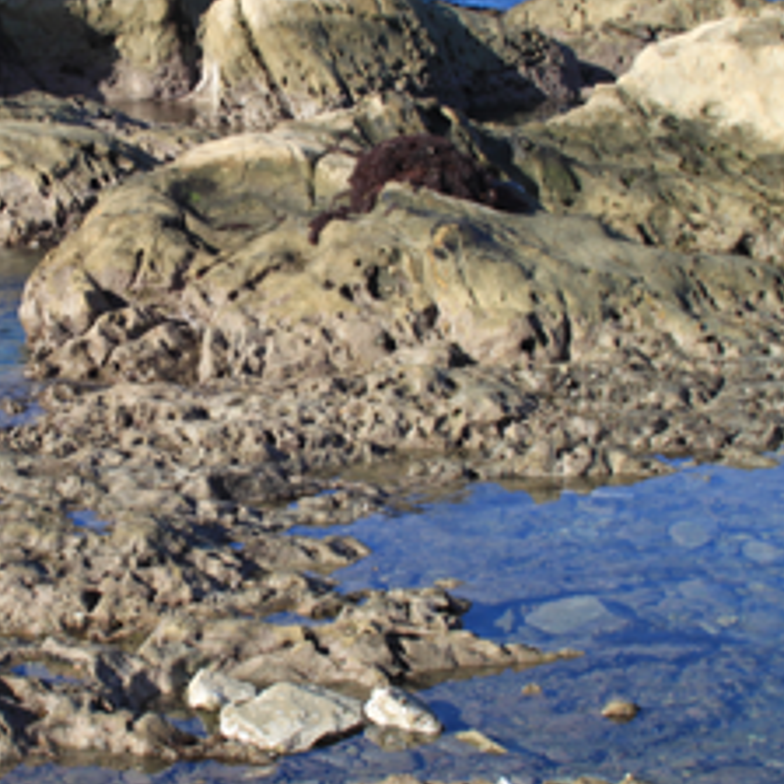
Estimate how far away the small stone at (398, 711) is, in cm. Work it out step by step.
Opposite edges: (364, 706), (442, 726)
Physical span ≈ 33.8 cm
Span in pixels = √((442 − 364)² + (726 − 706)²) = 81 px
Focal length ≈ 1490 px
Depth = focal length × physical span ÷ span in pixels = 1490 × 33.8 ÷ 81 = 621.8 cm
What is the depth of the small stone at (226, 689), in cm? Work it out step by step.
Opposite edges: (185, 690), (258, 690)
Physical span ≈ 31.6 cm
Span in pixels = 258 − 185 = 73 px
Depth = focal length × physical span ÷ span in pixels = 1490 × 31.6 ÷ 73 = 645.0 cm
